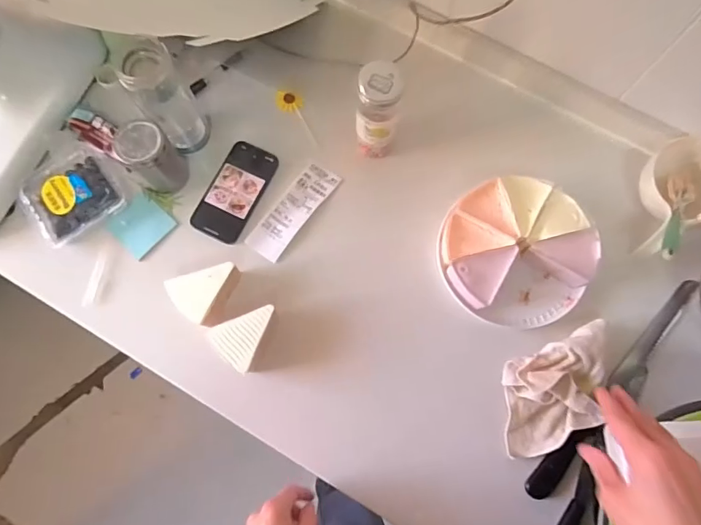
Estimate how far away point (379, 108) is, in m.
0.590
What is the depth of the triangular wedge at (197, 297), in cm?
61.5
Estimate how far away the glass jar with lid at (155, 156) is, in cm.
63.1
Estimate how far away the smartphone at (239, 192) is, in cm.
67.0
